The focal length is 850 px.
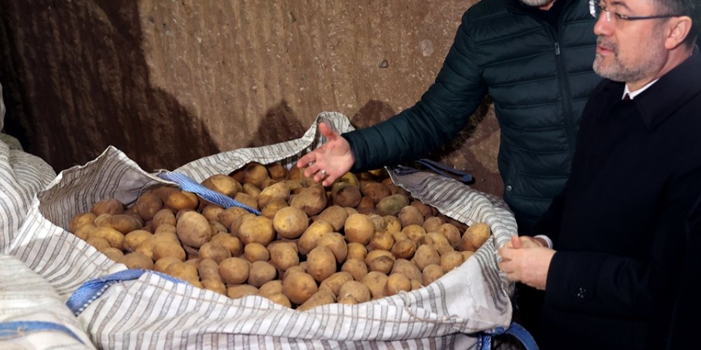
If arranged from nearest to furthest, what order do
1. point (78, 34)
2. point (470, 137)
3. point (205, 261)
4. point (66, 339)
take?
1. point (66, 339)
2. point (205, 261)
3. point (470, 137)
4. point (78, 34)

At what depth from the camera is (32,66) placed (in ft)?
11.4

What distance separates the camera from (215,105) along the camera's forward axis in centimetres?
321

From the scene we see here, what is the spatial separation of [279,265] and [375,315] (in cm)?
46

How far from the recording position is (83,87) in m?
3.44

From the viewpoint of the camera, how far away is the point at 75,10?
10.9 feet

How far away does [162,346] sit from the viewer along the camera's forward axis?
1745 mm

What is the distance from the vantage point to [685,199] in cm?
153

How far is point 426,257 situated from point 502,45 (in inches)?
24.3

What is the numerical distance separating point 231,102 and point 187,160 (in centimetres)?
37

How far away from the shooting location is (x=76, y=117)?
351cm

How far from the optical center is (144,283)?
1821 mm

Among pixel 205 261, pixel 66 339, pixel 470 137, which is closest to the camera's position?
pixel 66 339

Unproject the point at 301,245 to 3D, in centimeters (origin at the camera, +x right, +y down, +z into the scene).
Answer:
(-13, 18, 224)

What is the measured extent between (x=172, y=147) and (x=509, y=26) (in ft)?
5.32

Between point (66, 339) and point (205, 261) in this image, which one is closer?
point (66, 339)

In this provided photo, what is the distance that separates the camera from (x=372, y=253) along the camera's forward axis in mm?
2195

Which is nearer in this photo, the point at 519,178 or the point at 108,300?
the point at 108,300

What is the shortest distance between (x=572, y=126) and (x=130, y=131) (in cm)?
193

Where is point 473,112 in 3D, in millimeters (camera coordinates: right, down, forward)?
(369, -189, 2538)

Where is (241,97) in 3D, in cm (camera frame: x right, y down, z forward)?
(-40, -29, 315)

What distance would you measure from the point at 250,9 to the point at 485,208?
1.22 metres
